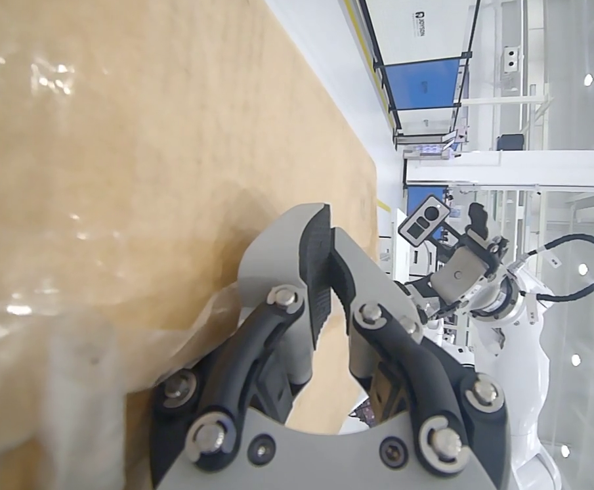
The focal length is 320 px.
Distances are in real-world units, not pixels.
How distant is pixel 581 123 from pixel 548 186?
7.358 feet

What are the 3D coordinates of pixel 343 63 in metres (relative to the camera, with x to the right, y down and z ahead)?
(0.398, -1.576, 2.608)

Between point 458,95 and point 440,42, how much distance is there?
135.7 centimetres

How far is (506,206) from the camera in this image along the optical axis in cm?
826.8

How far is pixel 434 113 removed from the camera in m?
4.681

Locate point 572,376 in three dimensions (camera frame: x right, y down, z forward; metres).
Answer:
(7.175, 3.487, 7.477)

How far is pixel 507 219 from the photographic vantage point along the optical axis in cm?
830.3

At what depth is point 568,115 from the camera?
6615mm

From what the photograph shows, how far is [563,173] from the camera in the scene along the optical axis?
584.9cm

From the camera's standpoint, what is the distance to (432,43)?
118.65 inches

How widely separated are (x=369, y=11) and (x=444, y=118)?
2.774 metres

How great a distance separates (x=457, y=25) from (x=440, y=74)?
92.1 centimetres

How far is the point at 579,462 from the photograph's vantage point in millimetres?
6720

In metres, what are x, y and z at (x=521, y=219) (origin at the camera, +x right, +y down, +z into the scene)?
(6.218, -0.703, 8.115)

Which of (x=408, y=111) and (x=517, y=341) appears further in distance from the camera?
(x=408, y=111)

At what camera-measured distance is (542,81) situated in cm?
669.9

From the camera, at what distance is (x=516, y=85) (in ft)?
22.190

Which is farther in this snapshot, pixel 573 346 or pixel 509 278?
pixel 573 346

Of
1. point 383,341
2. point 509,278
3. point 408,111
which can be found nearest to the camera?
point 383,341

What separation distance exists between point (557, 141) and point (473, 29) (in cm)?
611.7

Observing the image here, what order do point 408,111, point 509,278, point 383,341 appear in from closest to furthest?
1. point 383,341
2. point 509,278
3. point 408,111

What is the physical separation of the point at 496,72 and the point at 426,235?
8.923 metres
